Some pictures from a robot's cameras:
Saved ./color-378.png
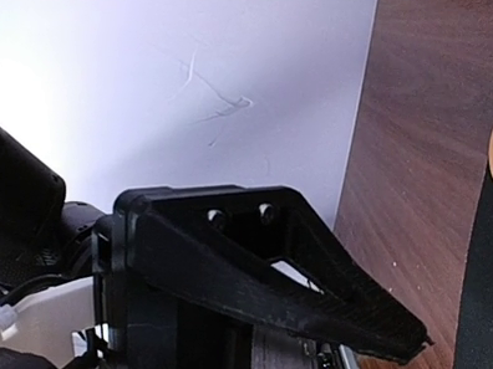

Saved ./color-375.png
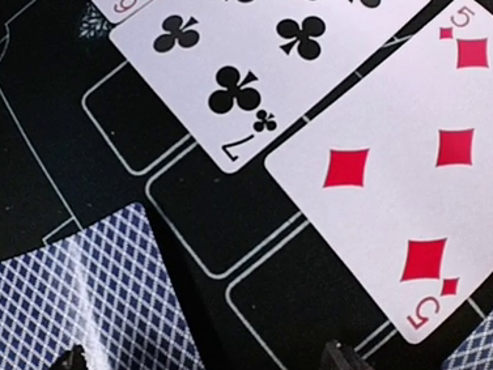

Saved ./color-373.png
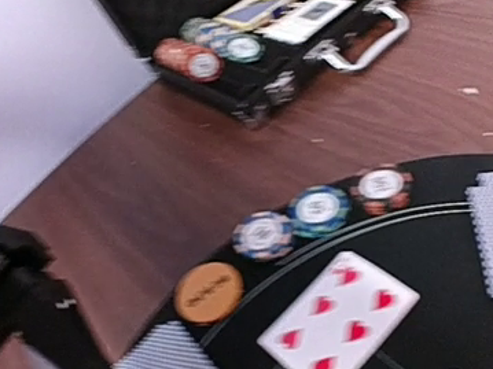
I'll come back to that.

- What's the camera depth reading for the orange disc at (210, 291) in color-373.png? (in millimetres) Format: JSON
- {"result_mm": 326}
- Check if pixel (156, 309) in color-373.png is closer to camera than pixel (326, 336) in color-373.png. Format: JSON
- {"result": false}
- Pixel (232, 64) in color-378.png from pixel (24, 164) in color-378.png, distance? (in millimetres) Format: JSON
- {"result_mm": 385}
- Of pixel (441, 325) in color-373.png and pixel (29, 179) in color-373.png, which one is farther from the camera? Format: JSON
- {"result": "pixel (29, 179) in color-373.png"}
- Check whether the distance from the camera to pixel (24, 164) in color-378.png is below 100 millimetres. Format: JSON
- {"result": false}
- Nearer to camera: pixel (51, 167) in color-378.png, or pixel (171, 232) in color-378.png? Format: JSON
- {"result": "pixel (171, 232) in color-378.png"}
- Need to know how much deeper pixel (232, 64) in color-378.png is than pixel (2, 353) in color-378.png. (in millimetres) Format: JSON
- {"result_mm": 418}
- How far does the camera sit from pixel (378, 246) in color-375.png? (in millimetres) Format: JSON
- {"result_mm": 107}
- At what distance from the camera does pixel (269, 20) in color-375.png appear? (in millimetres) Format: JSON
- {"result_mm": 123}
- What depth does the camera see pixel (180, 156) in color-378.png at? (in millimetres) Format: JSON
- {"result_mm": 566}
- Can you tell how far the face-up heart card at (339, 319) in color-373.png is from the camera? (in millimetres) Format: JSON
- {"result_mm": 278}
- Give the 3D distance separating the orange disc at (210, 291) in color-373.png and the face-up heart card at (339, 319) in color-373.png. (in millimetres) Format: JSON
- {"result_mm": 97}
